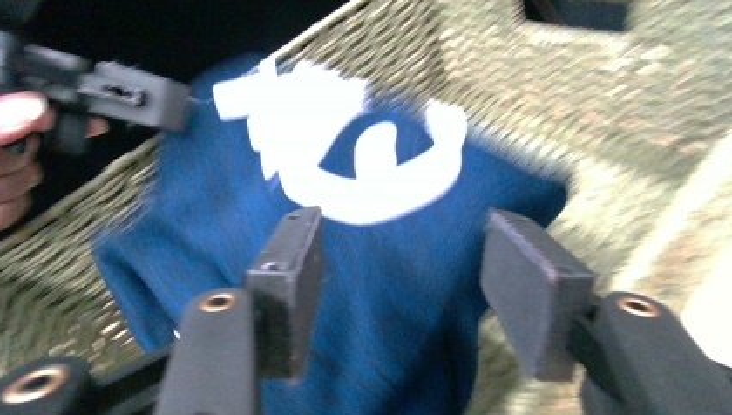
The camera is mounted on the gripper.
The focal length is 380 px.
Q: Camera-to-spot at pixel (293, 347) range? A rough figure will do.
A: around 0.08 m
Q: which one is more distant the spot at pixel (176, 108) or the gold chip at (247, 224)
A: I'd need a view that shows the gold chip, and this one doesn't.
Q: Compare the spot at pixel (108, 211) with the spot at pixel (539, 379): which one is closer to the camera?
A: the spot at pixel (539, 379)
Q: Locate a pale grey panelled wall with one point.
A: I don't see any pale grey panelled wall in this image.
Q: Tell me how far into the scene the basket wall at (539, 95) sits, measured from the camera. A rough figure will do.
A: around 0.31 m
